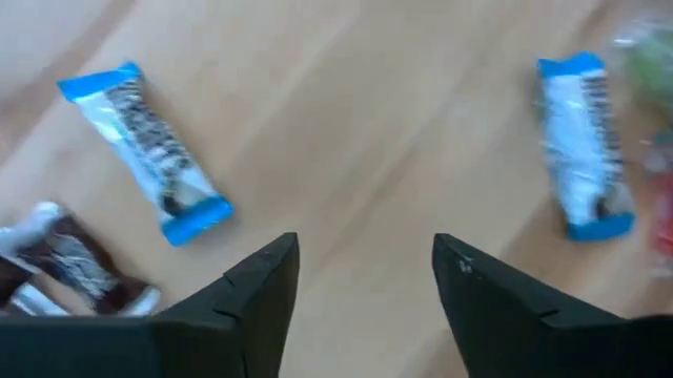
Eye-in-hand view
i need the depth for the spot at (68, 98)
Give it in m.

0.156 m, roughly.

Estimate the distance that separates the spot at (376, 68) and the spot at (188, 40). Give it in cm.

Just about 9.6 cm.

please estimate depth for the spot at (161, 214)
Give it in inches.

That's 6.5 in.

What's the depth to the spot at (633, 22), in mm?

It's roughly 171 mm from the lens.

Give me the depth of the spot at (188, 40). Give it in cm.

About 17.1 cm.

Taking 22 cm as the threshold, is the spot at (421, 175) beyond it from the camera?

No

